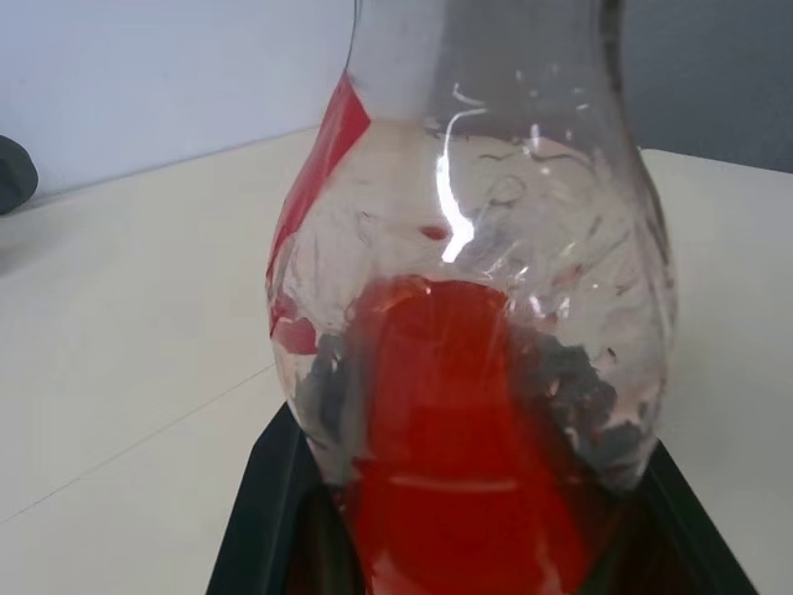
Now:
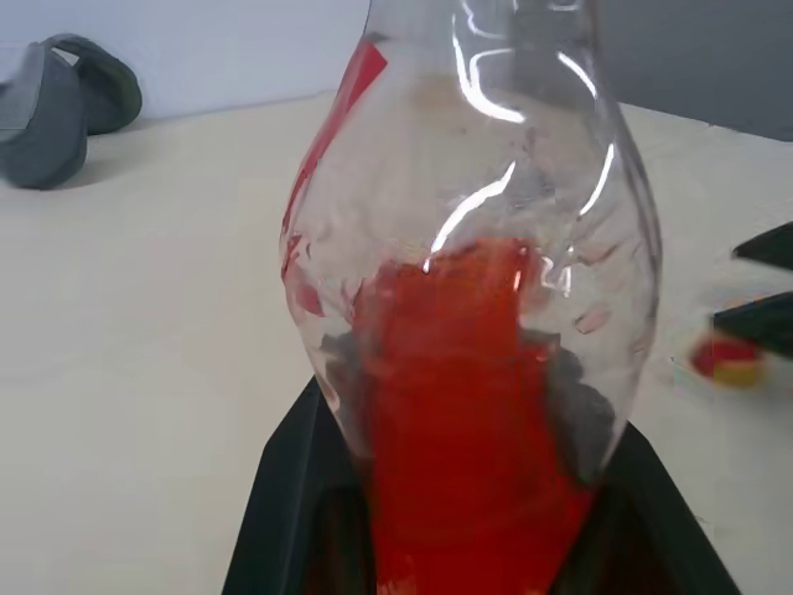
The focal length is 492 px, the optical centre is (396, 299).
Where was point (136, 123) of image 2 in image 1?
[34, 200]
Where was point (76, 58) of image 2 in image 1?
out of view
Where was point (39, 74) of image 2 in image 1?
out of view
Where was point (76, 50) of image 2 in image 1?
out of view
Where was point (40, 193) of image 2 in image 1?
out of view
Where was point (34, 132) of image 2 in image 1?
out of view
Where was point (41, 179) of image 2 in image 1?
out of view
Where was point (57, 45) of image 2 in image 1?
out of view
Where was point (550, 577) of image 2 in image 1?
on the gripper
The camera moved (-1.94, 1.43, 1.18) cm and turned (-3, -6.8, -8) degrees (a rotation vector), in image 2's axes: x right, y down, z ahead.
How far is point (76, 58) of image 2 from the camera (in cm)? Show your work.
In image 1: out of view, so can't triangulate
Depth ≈ 42.5 cm
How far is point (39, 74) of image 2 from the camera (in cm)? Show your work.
In image 1: out of view, so can't triangulate
Depth ≈ 33.7 cm
